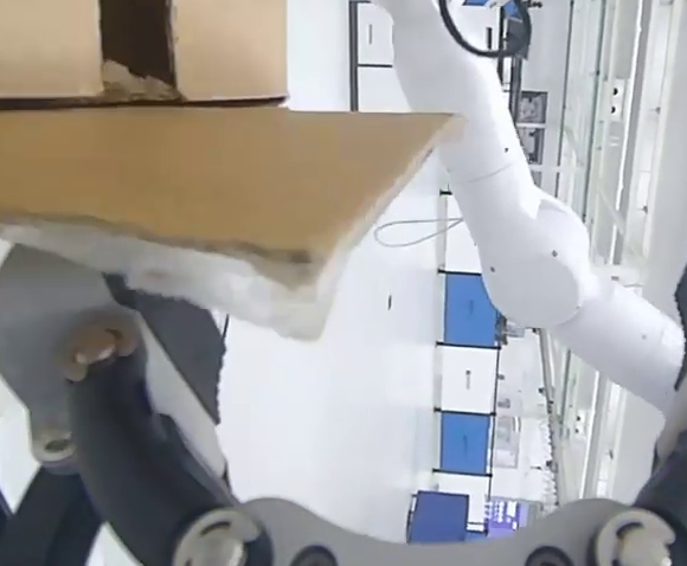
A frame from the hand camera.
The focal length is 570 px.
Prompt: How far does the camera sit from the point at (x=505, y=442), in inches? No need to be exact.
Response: 257 in.

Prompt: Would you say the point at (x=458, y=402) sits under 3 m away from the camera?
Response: Nope.

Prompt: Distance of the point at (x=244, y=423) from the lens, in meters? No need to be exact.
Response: 2.52 m.

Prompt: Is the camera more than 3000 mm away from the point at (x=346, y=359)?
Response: Yep.

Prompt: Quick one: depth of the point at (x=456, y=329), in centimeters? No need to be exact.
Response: 673 cm.

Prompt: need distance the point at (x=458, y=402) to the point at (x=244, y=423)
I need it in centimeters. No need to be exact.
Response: 478 cm.

